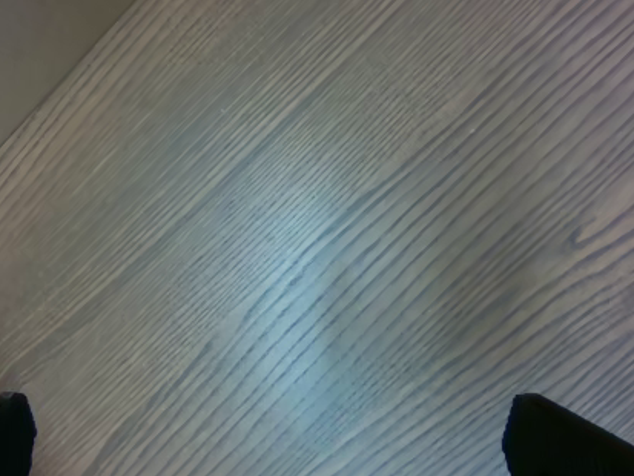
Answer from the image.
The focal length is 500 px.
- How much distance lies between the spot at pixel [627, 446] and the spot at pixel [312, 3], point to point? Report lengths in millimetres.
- 382mm.
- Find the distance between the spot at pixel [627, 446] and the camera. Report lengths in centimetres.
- 8cm.
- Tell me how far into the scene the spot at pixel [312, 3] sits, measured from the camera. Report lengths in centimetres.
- 39cm.
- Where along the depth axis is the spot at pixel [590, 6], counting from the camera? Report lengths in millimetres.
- 368mm.
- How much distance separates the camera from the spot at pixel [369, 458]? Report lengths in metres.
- 0.36m.
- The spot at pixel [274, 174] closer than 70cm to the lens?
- Yes.
